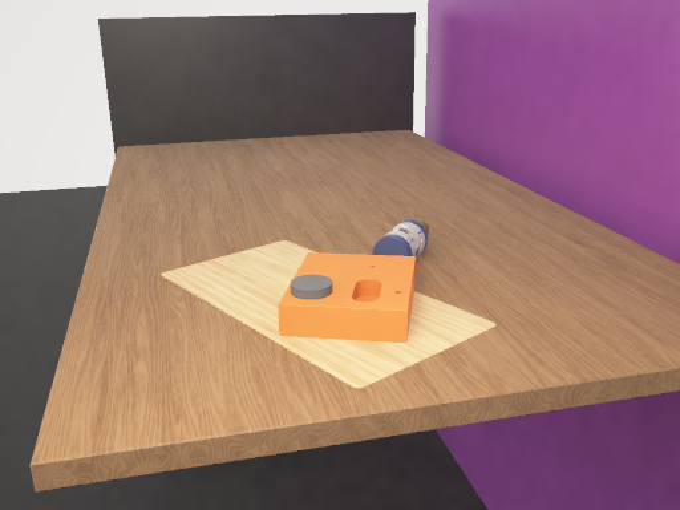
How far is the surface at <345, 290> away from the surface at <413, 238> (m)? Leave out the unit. 0.192
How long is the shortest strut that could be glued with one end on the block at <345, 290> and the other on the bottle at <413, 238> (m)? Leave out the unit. 0.027
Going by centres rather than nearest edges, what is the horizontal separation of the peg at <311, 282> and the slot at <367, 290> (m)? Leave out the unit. 0.061
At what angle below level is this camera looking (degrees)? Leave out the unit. 20
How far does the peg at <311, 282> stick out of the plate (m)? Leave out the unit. 0.011
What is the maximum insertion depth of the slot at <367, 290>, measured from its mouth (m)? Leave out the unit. 0.019
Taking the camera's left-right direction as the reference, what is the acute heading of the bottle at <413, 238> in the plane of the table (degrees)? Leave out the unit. 66
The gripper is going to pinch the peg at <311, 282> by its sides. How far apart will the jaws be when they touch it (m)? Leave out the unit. 0.047
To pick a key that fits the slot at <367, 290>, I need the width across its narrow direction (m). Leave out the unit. 0.030
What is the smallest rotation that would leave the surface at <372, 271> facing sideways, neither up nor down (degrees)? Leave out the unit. 90
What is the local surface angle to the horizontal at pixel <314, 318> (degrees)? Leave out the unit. 90
